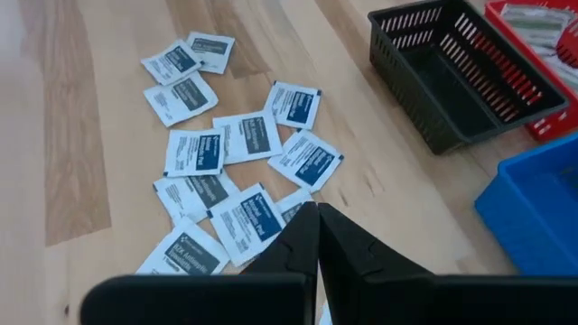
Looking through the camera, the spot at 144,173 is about 24.6cm away.
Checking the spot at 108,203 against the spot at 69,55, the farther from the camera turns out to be the spot at 69,55.
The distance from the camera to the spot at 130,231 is 22.3cm.
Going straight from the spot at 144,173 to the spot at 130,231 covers 4.9cm.
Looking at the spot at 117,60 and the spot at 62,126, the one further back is the spot at 117,60.
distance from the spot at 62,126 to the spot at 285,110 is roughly 20.3cm
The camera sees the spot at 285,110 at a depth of 28.6cm.
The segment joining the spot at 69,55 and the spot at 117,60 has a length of 5.1cm.
